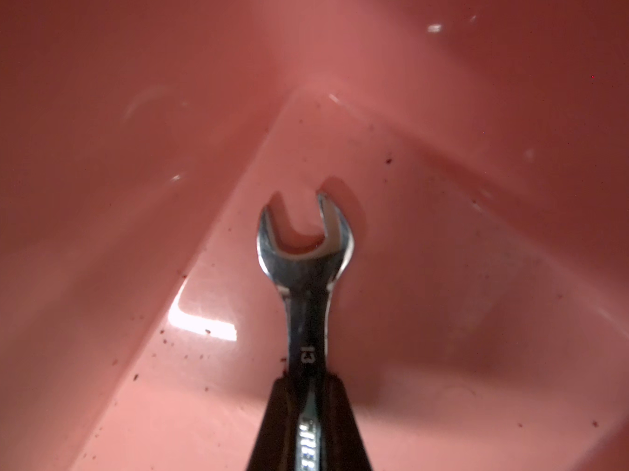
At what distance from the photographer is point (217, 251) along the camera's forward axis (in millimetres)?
91

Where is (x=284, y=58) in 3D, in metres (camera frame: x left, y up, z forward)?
(0.007, 0.039, 0.072)

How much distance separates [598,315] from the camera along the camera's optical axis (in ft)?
0.315

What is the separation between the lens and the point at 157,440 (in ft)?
0.334

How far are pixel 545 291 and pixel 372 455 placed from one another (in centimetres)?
6.9

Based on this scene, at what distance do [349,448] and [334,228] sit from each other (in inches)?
1.91

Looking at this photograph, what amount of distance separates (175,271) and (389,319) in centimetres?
6.6

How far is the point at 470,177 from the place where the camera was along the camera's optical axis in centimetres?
8.8

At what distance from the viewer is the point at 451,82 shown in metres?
0.072

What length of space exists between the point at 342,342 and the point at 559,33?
0.085 meters

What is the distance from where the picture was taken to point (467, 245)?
9.3cm

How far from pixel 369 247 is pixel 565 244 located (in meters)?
0.054

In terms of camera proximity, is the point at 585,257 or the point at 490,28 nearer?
the point at 490,28

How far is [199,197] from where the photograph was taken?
0.085 m

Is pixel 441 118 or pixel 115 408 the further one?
pixel 115 408

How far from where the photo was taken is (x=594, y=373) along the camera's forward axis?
0.322ft

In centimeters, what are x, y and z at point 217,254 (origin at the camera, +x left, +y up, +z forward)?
(2.9, -0.5, 9.2)

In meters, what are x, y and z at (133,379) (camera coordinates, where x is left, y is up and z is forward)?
(0.058, -0.043, 0.099)

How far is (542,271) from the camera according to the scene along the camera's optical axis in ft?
0.310

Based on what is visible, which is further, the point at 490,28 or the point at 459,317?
the point at 459,317

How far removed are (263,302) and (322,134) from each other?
48 mm
